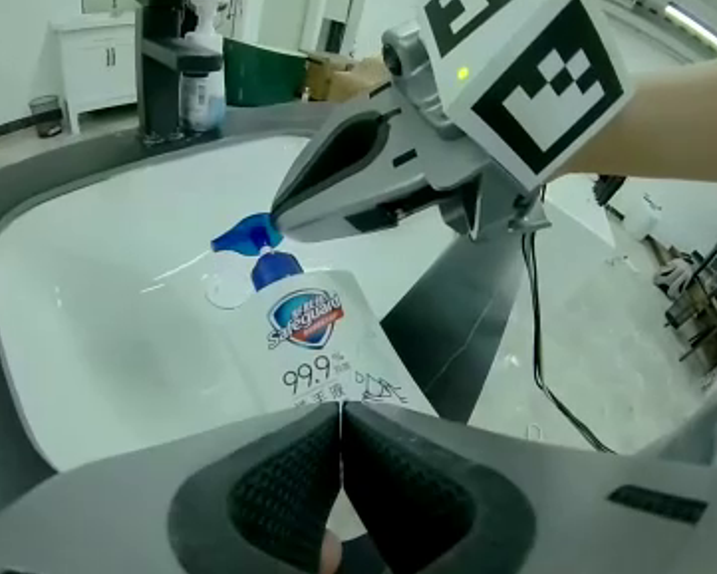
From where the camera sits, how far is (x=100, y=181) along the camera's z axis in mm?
238

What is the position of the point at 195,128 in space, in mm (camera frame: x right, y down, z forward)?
(-214, -207, 330)

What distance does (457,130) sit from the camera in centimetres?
11.3

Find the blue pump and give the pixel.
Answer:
[243, 237]

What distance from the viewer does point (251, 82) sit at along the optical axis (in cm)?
249.9

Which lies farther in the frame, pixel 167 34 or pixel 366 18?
pixel 366 18

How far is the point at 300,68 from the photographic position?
2.901 m

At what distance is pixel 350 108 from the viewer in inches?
6.69

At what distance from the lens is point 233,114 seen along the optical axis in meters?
0.406

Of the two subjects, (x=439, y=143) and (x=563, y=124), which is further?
(x=439, y=143)

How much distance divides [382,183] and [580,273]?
1.630 metres

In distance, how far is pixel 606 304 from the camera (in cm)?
217.8

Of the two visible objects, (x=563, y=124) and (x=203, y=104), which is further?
(x=203, y=104)

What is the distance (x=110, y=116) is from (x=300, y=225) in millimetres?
3023

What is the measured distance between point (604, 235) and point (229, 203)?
5.343 ft

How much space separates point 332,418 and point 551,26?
147 millimetres

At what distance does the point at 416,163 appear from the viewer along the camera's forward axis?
13.1 cm

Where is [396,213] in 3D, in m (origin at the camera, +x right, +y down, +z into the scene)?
(0.021, -0.040, 0.161)
